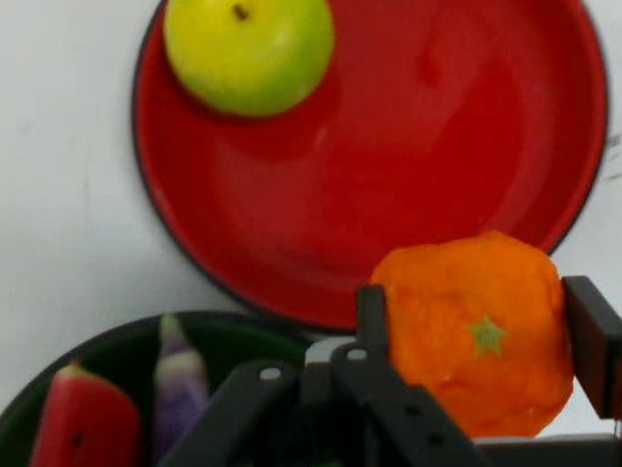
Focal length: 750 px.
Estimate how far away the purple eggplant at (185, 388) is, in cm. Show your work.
Actual size ~ 2.4 cm
Edge pixels: (155, 388), (208, 389)
Size in pixels = sqrt((208 - 155)**2 + (389 - 388)**2) = 53 px
Depth = focal length * actual size / size in pixels = 750 * 2.4 / 53 = 34.0 cm
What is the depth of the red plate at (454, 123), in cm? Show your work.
Actual size ~ 23.1 cm
Edge pixels: (134, 132), (604, 132)
Size in pixels = 604 - 134 = 470 px
Depth = focal length * actual size / size in pixels = 750 * 23.1 / 470 = 36.9 cm
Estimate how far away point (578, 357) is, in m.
0.18
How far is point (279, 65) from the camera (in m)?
0.35
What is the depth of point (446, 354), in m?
0.17
